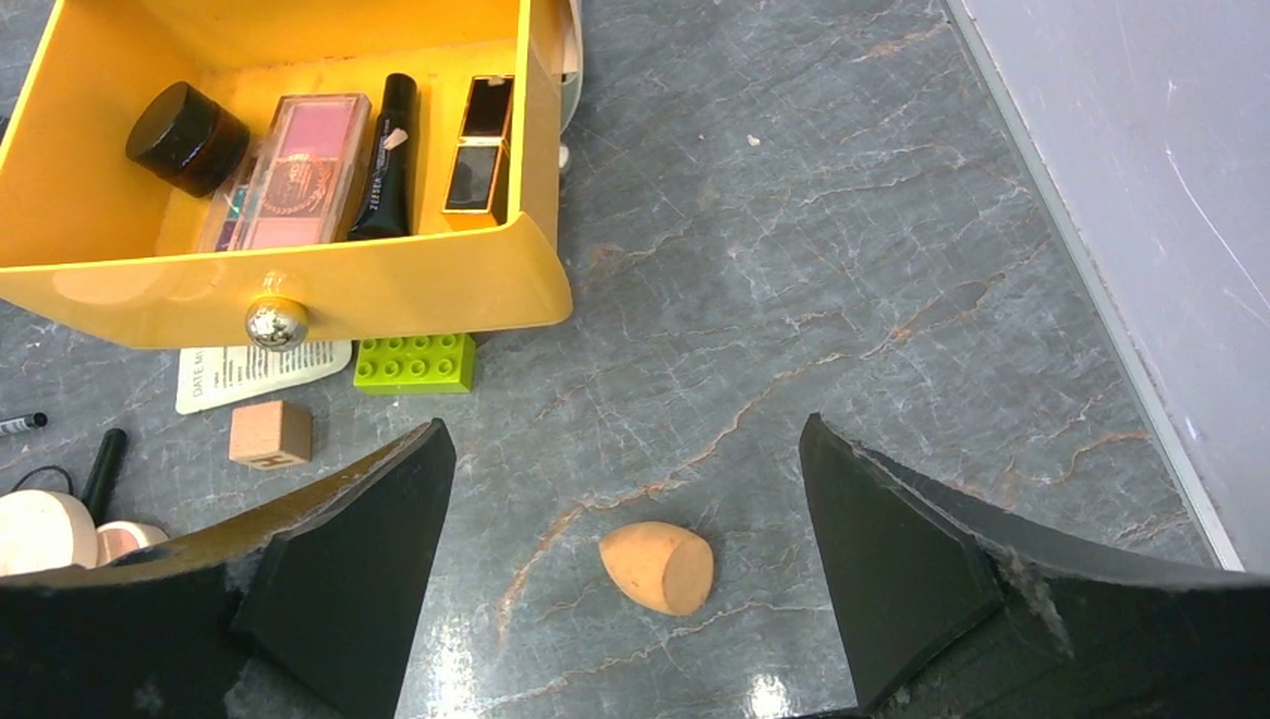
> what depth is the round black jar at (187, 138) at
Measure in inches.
11.6 inches
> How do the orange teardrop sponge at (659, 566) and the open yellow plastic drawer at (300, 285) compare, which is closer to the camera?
the open yellow plastic drawer
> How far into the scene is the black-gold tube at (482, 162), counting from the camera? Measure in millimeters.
287 millimeters
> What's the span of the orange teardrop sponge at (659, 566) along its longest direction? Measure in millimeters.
56 millimeters
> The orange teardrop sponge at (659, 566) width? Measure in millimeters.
39 millimeters
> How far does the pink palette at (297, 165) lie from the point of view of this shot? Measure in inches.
11.9 inches
